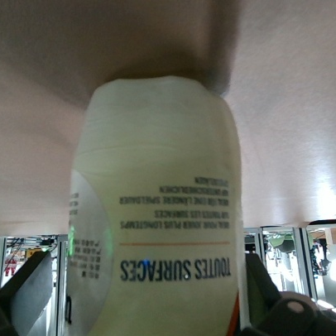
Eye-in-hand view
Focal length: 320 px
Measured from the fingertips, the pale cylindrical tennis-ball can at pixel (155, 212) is 0.07 meters away.
